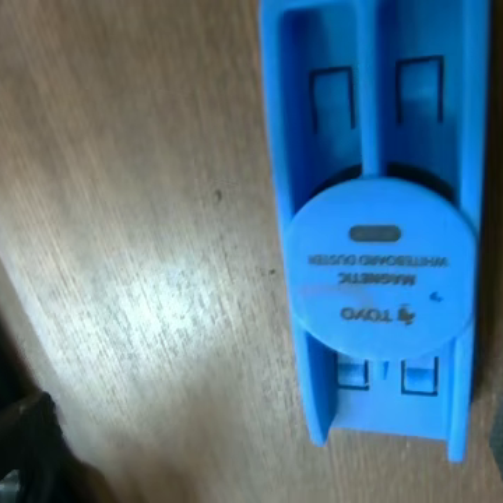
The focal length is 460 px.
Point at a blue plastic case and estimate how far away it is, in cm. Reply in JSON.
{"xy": [375, 63], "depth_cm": 10.9}
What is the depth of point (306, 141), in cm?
12.4
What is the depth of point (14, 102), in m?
0.159
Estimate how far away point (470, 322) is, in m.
0.120
